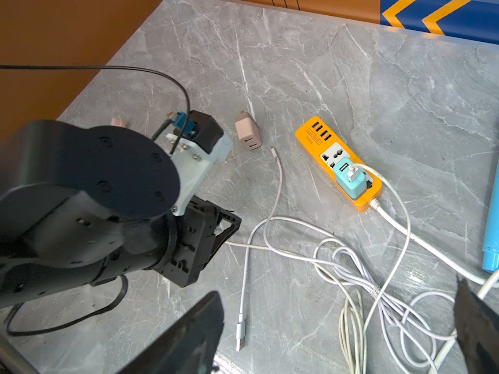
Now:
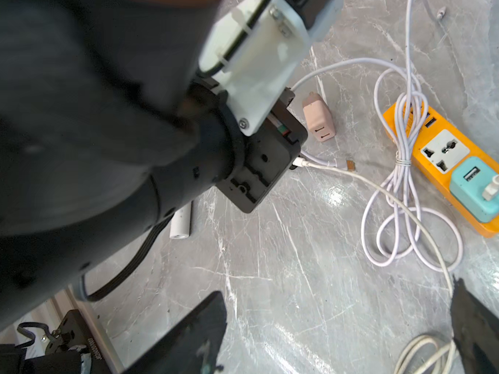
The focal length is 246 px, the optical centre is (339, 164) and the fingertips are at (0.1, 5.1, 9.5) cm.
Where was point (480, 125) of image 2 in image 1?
[361, 141]
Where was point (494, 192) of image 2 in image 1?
[352, 174]
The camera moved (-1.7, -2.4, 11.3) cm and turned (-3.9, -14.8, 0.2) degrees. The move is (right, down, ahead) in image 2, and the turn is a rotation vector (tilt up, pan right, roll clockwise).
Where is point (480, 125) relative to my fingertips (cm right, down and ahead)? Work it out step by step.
In image 1: (361, 141)
Lens distortion: small
Without the rotation = (361, 141) rotated by (3.9, 14.8, -0.2) degrees = (429, 122)
Disparity in x = 429 - 480 = -51 px
Pixels from centre = 429 - 339 = 90 px
Depth = (focal length * move right - pixels from centre * move ahead) / disparity = (246 * (-1.7) - 90 * 11.3) / (-51) = (-418.2 - 1017) / (-51) = -1435.2 / (-51) = 28.1 cm
Right of the camera: about 16.1 cm
Down from the camera: about -4.1 cm
Offset = (right, down, depth) - fingertips = (16.1, -4.1, 28.1) - (0.1, 5.1, 9.5) = (16.0, -9.2, 18.6) cm
Would closing now pinch that exact spot? no
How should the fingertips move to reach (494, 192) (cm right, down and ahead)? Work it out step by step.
In image 1: (352, 174)
Lens distortion: small
Without the rotation = (352, 174) rotated by (3.9, 14.8, -0.2) degrees = (418, 157)
Disparity in x = 418 - 494 = -76 px
Pixels from centre = 418 - 339 = 79 px
Depth = (focal length * move right - pixels from centre * move ahead) / disparity = (246 * (-1.7) - 79 * 11.3) / (-76) = (-418.2 - 892.7) / (-76) = -1310.9 / (-76) = 17.2 cm
Right of the camera = (x - centre x) * depth / focal length = (494 - 339) * 17.2 / 246 = 10.8 cm
Down from the camera = (y - centre y) * depth / focal length = (192 - 164) * 17.2 / 246 = 2.0 cm
Offset = (right, down, depth) - fingertips = (10.8, 2.0, 17.2) - (0.1, 5.1, 9.5) = (10.7, -3.1, 7.7) cm
Would closing now pinch that exact spot? no
